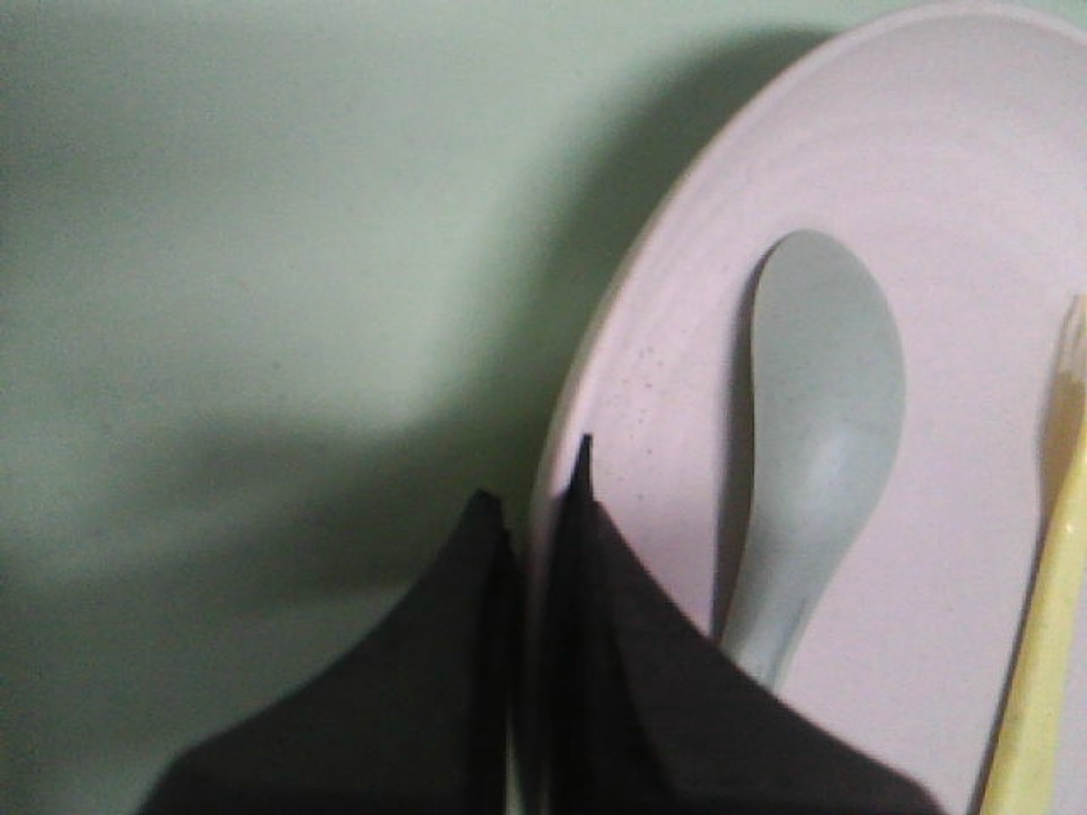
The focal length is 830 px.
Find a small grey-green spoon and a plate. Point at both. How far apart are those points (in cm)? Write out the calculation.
Small grey-green spoon: at (827, 372), depth ~ 16.2 cm
Plate: at (923, 140), depth ~ 18.5 cm
Difference across the image ~ 5.9 cm
Depth difference = 18.5 - 16.2 = 2.3 cm
Total distance = sqrt(difference across the image**2 + depth difference**2) = sqrt(5.9**2 + 2.3**2) = 6.3 cm
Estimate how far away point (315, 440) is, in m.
0.124
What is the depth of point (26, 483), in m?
0.104
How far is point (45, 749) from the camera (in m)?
0.103
